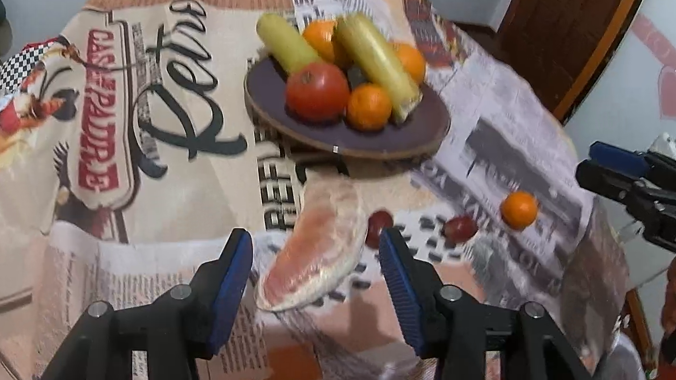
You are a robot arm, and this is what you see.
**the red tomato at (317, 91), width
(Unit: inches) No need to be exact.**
2

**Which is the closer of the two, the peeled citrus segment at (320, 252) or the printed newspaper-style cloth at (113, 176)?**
peeled citrus segment

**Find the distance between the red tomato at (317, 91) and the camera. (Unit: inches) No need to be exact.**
8

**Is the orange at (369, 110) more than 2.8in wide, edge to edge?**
no

